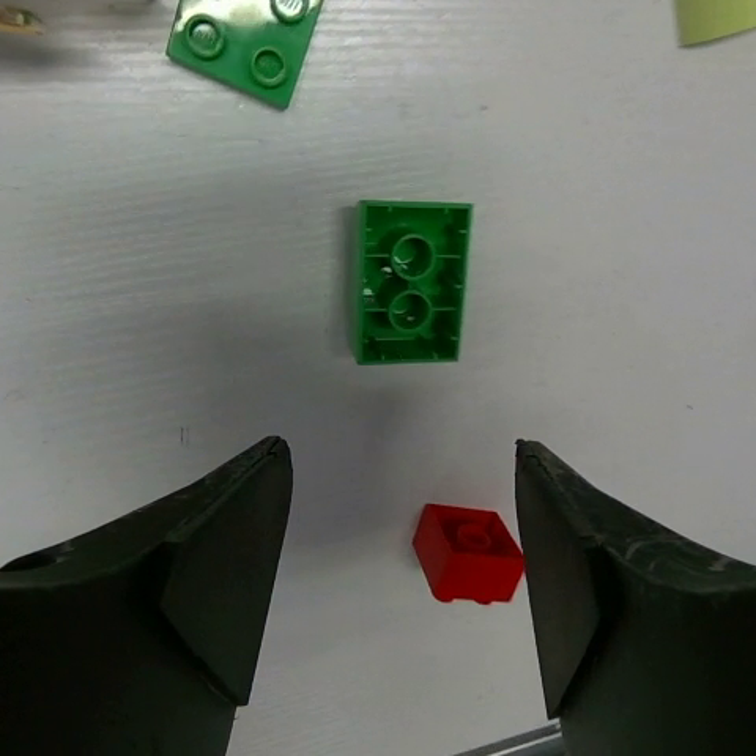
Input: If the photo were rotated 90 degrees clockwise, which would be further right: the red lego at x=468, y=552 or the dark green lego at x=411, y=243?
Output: the dark green lego
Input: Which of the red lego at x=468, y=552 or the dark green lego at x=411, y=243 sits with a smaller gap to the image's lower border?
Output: the red lego
